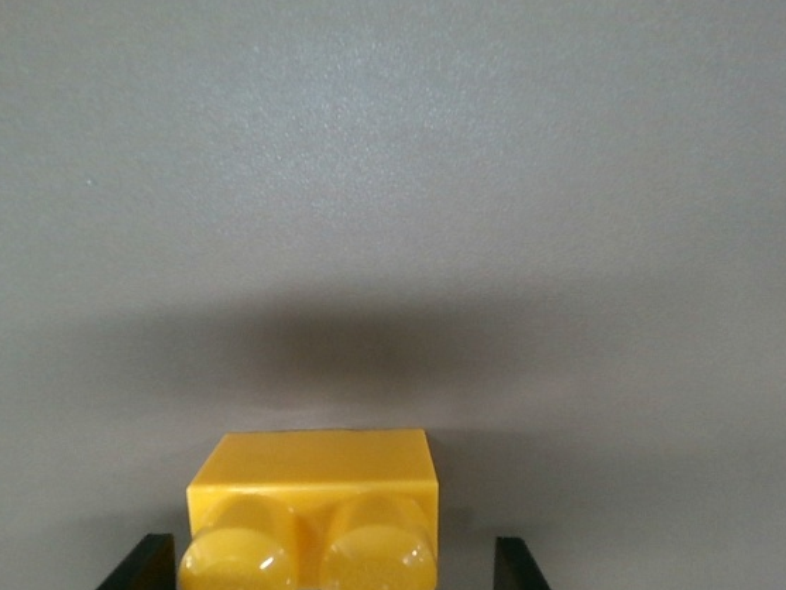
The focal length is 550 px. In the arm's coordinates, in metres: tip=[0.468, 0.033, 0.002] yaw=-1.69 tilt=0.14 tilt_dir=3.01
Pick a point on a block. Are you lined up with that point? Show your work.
Block: at (311, 528)
Where the gripper would land: (338, 529)
Offset right in the picture ≈ -0.005 m
Offset up in the picture ≈ 0.019 m
Picture right, in the arm's axes = (cos(yaw), sin(yaw)) = (cos(-1.69), sin(-1.69)) = (-0.119, -0.993)
Picture up, in the arm's axes = (-sin(yaw), cos(yaw)) = (0.993, -0.119)
Move = offset right * picture right + offset up * picture up = -0.005 * (-0.119, -0.993) + 0.019 * (0.993, -0.119) = (0.019, 0.003) m
New position = tip + move = (0.468, 0.033) + (0.019, 0.003) = (0.487, 0.036) m
Length of the move = sqrt(0.019^2 + 0.003^2) = 0.019 m
Lined up (within 0.02 m)? 0.019 < 0.02, so yes
